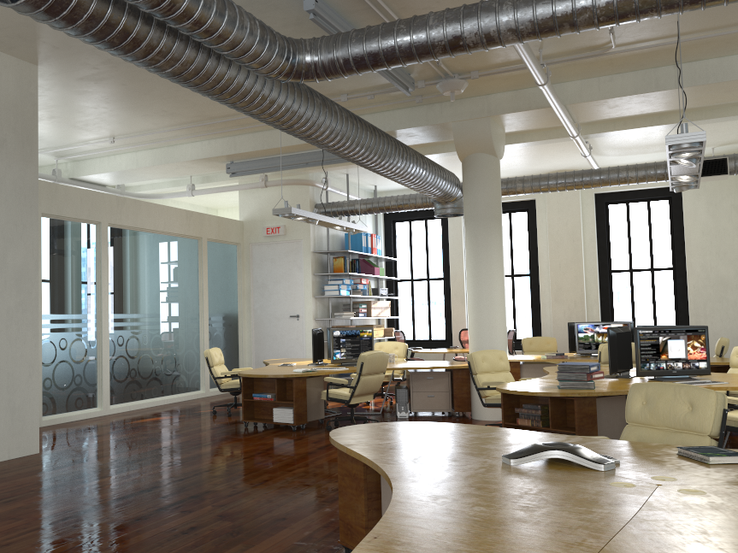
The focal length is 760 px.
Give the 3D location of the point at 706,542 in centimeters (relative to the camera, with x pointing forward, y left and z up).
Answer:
(257, -103, -82)

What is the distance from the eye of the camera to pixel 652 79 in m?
10.1

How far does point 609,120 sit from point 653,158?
12.7ft

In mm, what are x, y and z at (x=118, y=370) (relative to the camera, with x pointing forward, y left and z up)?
(11779, 4019, -1527)

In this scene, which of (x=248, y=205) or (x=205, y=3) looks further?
(x=248, y=205)

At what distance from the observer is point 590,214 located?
17.0 m

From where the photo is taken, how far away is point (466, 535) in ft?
8.44

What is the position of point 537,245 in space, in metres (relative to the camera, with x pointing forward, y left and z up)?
(17.49, -3.60, 0.68)

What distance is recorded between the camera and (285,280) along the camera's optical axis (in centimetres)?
1533

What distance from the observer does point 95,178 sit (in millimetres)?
13475

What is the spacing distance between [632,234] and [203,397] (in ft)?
49.2

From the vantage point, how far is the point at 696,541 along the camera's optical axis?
2.58 m

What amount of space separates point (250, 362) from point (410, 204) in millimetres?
4564

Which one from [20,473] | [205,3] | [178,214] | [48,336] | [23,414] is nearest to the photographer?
[205,3]

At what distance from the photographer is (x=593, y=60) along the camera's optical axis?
9574 mm

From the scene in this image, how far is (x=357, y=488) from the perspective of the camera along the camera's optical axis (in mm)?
4529

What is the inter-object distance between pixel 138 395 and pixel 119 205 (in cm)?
318

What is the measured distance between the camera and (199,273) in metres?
14.1

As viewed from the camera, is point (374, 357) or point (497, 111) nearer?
point (374, 357)

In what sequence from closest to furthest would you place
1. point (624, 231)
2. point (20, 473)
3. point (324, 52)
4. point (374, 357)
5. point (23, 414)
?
point (324, 52), point (20, 473), point (23, 414), point (374, 357), point (624, 231)

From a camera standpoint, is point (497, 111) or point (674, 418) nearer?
point (674, 418)

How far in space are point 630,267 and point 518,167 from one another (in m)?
3.17

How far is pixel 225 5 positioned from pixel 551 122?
719cm
